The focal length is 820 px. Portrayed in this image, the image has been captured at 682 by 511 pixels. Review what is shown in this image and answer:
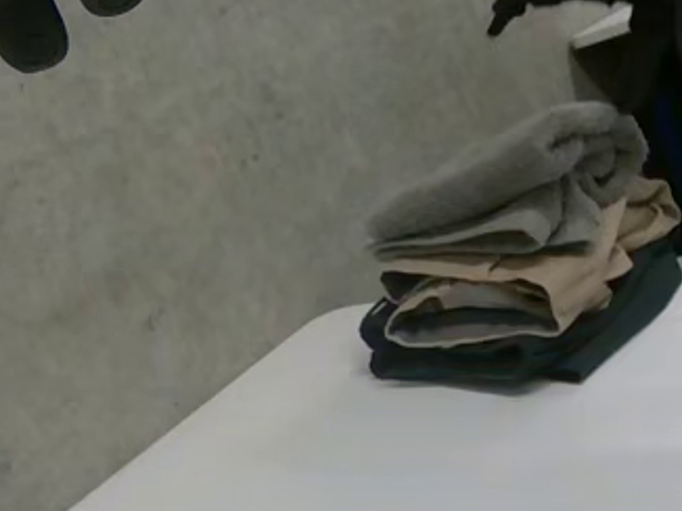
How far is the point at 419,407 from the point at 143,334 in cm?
32.1

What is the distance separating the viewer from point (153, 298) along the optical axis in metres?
0.85

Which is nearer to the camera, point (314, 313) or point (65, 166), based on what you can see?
point (65, 166)

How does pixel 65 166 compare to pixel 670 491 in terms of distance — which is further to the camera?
pixel 65 166

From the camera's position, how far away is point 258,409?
79.5 centimetres

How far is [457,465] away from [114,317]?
1.335 ft

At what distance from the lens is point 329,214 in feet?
3.53

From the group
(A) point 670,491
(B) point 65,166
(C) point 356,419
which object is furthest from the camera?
(B) point 65,166

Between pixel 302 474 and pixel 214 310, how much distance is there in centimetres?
32.4

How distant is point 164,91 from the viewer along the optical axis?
2.950 feet

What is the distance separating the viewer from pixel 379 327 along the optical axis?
70.9 centimetres

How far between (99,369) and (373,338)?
0.27m

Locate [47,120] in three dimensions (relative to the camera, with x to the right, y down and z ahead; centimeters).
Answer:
(-28.2, -12.9, 78.7)

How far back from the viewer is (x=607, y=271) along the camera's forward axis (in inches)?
24.44

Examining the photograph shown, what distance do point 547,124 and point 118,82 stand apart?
47.3 centimetres

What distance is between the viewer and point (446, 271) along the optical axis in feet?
2.11

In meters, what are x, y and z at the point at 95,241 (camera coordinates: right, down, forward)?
(-0.241, -0.013, 0.808)

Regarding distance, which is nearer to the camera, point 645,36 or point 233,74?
point 645,36

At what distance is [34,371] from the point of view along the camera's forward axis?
2.443ft

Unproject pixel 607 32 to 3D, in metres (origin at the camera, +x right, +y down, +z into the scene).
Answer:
(0.573, -0.479, 1.746)

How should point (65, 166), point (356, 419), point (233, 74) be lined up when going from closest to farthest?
point (356, 419)
point (65, 166)
point (233, 74)

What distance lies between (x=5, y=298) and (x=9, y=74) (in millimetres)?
209

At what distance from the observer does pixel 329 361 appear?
0.85m
